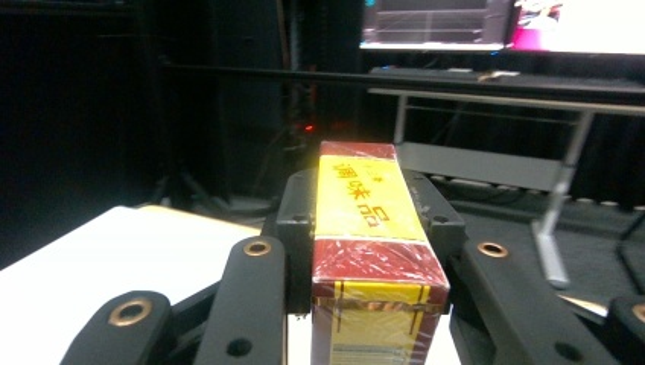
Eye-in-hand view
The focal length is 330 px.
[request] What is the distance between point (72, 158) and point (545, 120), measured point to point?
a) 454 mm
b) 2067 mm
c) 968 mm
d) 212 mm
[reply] b
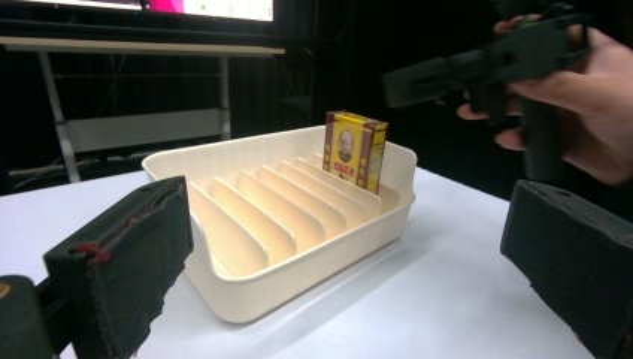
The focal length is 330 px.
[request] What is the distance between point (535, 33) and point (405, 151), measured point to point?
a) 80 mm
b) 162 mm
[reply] b
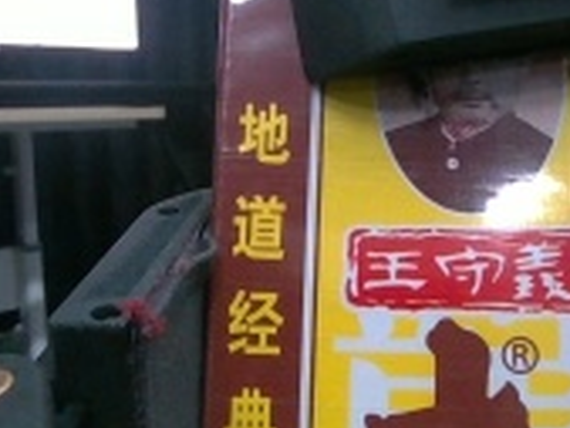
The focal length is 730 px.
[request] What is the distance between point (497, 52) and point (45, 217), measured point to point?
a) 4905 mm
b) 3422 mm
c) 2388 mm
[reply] c
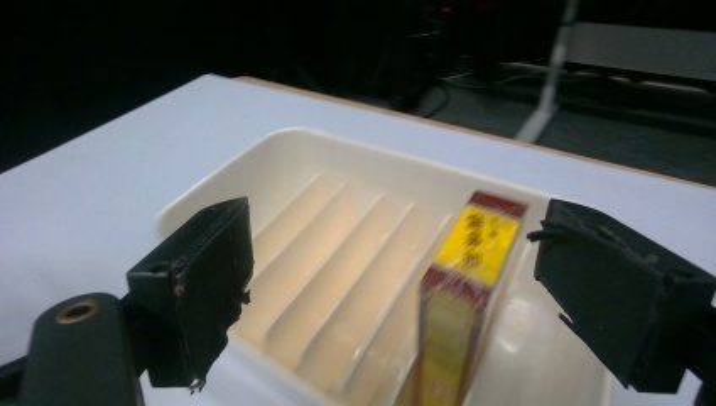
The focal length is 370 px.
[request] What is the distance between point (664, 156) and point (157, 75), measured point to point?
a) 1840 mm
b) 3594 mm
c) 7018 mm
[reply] a
